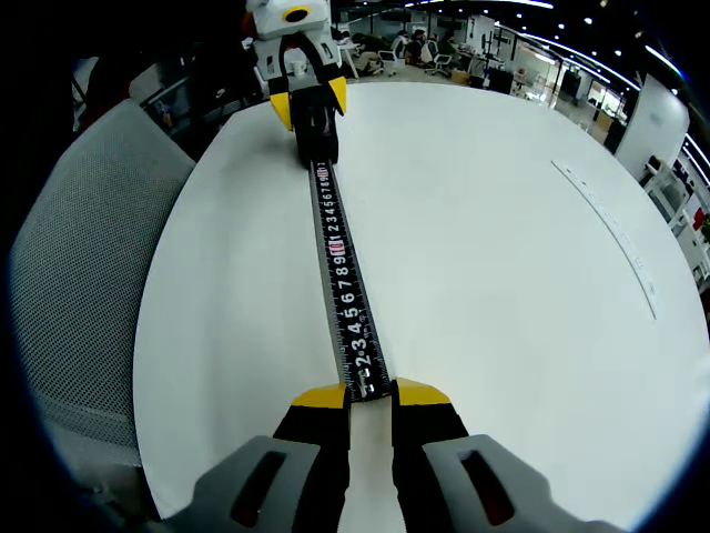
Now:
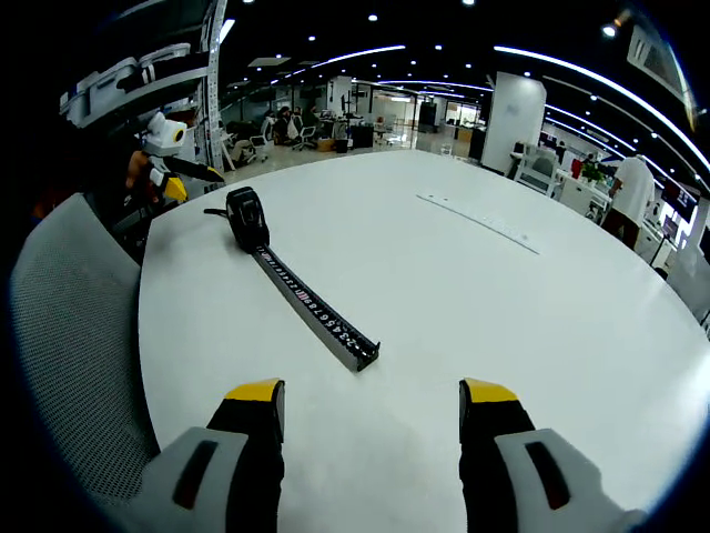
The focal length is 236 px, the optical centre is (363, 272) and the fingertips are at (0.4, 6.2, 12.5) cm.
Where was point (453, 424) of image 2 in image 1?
out of view
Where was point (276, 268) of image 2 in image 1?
[326, 193]
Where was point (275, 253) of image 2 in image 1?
[336, 175]
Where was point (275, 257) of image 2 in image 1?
[334, 179]
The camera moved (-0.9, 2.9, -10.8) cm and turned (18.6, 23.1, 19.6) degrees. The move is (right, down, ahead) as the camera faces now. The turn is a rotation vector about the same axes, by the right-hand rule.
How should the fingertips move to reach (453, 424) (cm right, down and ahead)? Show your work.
Match in image 1: out of view, so can't triangulate
Estimated depth ≈ 15.2 cm
Right of the camera ≈ 7.3 cm
Down from the camera ≈ 12.3 cm
From the fingertips = (right, down, depth) - fingertips = (7.3, 12.3, 15.2) - (0.4, 6.2, 12.5) = (6.9, 6.1, 2.7) cm
Is that point where the fingertips would close? no
